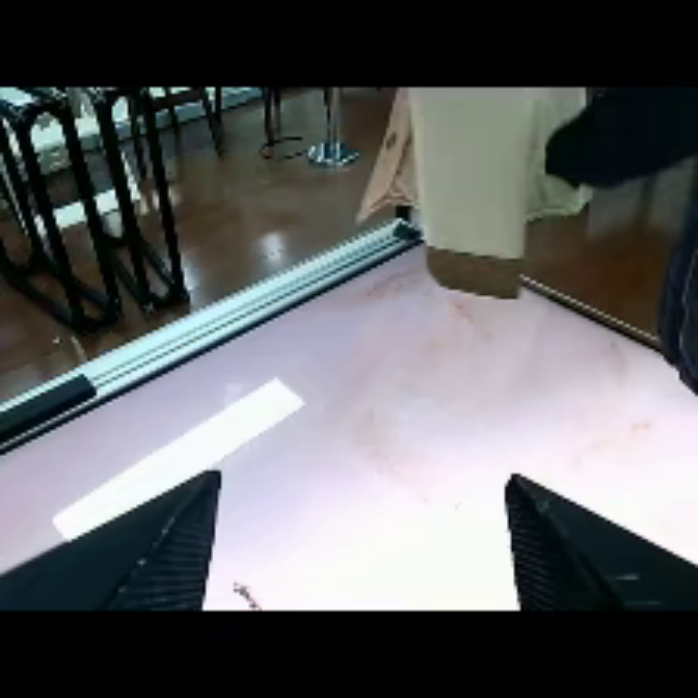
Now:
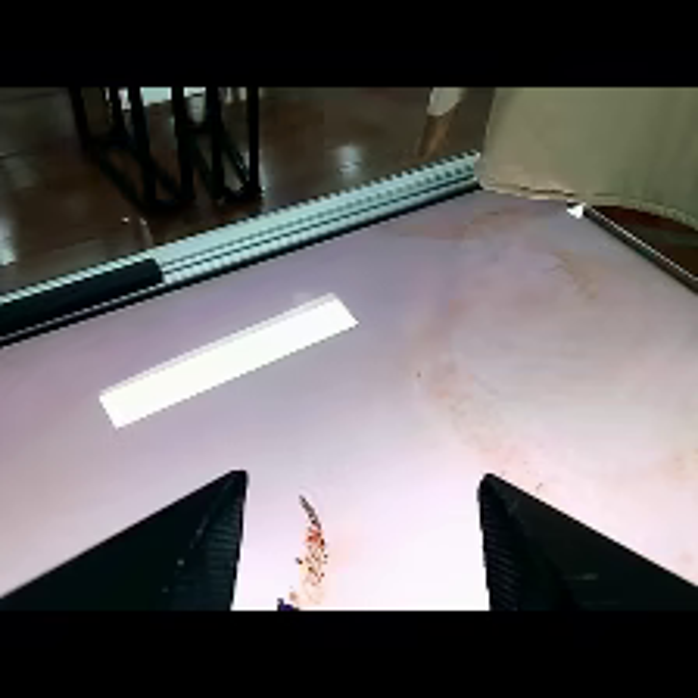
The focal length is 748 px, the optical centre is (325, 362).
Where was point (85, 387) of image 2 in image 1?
[34, 514]
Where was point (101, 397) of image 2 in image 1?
[54, 520]
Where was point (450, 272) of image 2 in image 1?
[377, 340]
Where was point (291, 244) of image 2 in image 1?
[221, 338]
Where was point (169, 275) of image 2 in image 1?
[105, 388]
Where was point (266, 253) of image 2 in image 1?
[198, 351]
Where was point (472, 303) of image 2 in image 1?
[402, 366]
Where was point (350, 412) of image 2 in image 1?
[303, 491]
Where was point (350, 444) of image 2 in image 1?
[307, 522]
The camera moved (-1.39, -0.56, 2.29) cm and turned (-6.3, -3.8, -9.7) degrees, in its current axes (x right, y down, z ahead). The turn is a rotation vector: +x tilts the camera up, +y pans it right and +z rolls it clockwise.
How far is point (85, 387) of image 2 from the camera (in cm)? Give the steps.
In image 1: (34, 514)
Lens distortion: small
Corrected for the turn = (34, 514) rotated by (6.3, 3.8, 9.7) degrees = (79, 383)
Disparity in x = 79 - 85 = -6 px, too small to triangulate
Estimated depth ≈ 88.9 cm
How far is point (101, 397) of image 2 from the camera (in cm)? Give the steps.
In image 1: (54, 520)
Lens distortion: small
Corrected for the turn = (54, 520) rotated by (6.3, 3.8, 9.7) degrees = (97, 392)
Disparity in y = 392 - 397 = -5 px, too small to triangulate
Estimated depth ≈ 87.8 cm
